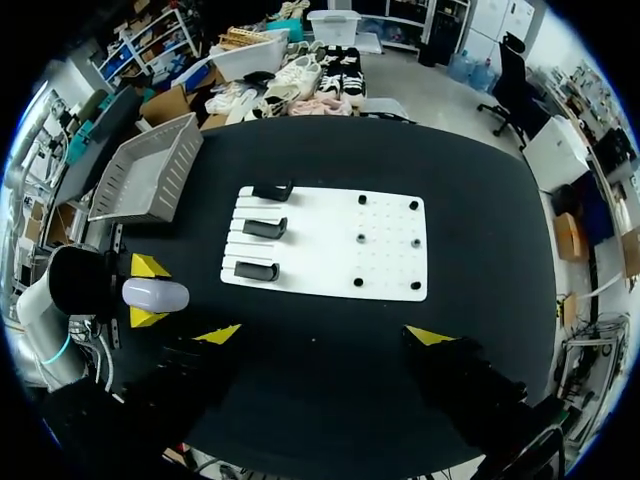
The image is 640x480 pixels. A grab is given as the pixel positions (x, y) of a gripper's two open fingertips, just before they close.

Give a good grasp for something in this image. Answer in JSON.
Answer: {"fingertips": [[260, 288], [263, 258]]}

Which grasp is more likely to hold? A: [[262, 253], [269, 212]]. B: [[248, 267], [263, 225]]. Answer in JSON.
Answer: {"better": "A", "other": "blocked"}

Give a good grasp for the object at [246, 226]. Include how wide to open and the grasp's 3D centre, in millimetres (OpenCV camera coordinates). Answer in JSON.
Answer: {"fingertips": [[266, 246], [270, 219]], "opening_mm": 41, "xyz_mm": [-79, -26, 293]}

